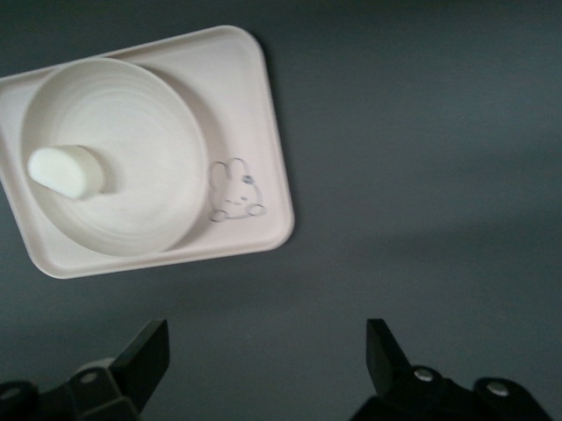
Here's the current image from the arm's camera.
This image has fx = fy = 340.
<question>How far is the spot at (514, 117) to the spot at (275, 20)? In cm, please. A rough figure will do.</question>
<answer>Around 25 cm</answer>
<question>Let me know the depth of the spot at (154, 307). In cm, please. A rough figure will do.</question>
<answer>Around 40 cm</answer>
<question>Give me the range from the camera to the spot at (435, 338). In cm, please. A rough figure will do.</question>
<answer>Around 38 cm</answer>
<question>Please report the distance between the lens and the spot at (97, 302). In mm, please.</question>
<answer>Around 406 mm</answer>
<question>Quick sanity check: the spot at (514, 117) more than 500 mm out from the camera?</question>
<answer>No</answer>
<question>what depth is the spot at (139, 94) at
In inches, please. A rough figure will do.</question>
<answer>Around 13 in</answer>
